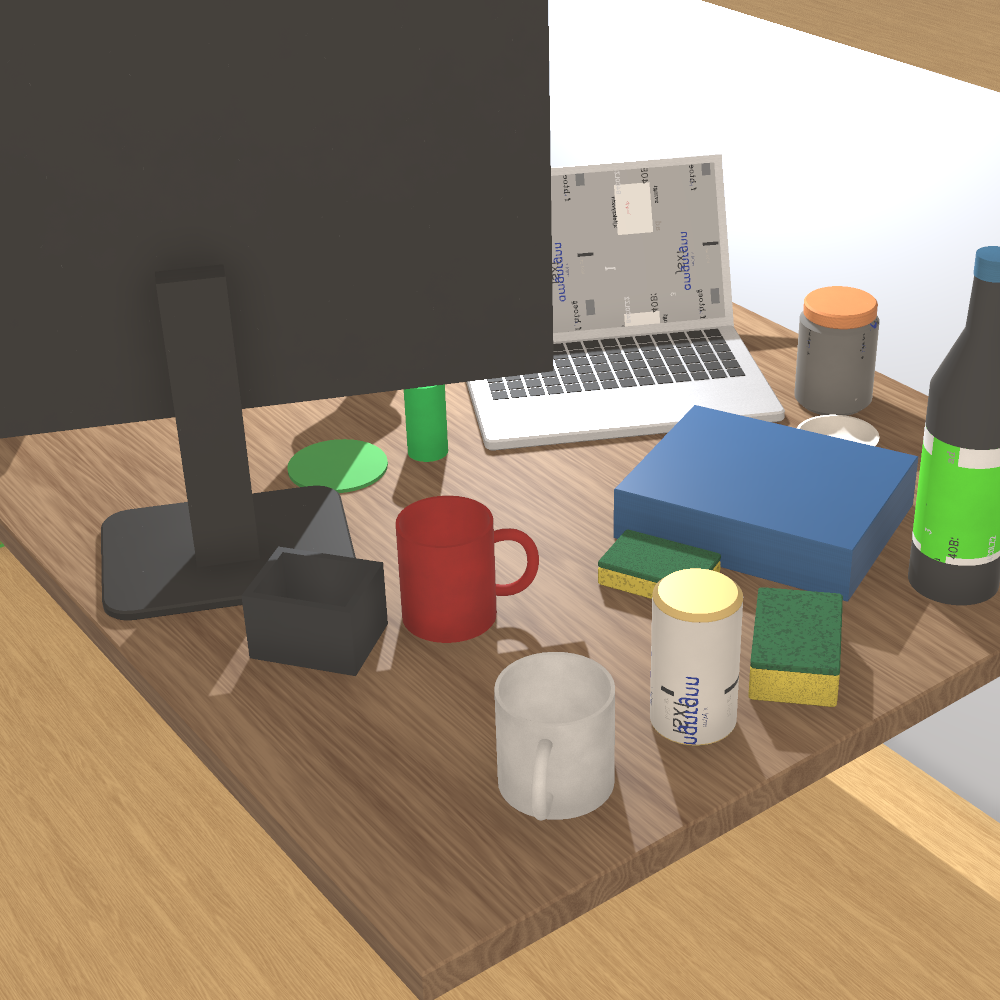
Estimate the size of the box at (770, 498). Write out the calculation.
Physical size: about 23.1 cm
Endpoints: (639, 463), (893, 531)
Size in the image = sqrt((893 - 639)^2 + (531 - 463)^2) = 263 px
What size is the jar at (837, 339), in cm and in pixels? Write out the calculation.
Physical size: about 12.7 cm
Endpoints: (832, 414), (841, 286)
Size in the image = sqrt((841 - 832)^2 + (414 - 286)^2) = 128 px
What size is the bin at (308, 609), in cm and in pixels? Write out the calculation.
Physical size: about 12.5 cm
Endpoints: (242, 599), (387, 622)
Size in the image = sqrt((387 - 242)^2 + (622 - 599)^2) = 147 px
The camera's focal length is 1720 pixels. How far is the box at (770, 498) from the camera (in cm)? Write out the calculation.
Distance = focal length * physical size / size in the image = 1720 * 23.1 / 263 = 151.1 cm
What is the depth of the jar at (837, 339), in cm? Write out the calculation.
Distance = focal length * physical size / size in the image = 1720 * 12.7 / 128 = 170.7 cm
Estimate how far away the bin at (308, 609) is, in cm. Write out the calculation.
Distance = focal length * physical size / size in the image = 1720 * 12.5 / 147 = 146.3 cm
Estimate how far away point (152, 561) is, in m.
1.516
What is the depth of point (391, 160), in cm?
137.9
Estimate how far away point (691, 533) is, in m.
1.497
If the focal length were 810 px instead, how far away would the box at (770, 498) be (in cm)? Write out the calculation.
Distance = focal length * physical size / size in the image = 810 * 23.1 / 263 = 71.1 cm
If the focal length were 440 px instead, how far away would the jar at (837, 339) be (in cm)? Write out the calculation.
Distance = focal length * physical size / size in the image = 440 * 12.7 / 128 = 43.7 cm
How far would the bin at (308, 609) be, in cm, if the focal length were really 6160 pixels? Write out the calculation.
Distance = focal length * physical size / size in the image = 6160 * 12.5 / 147 = 523.8 cm
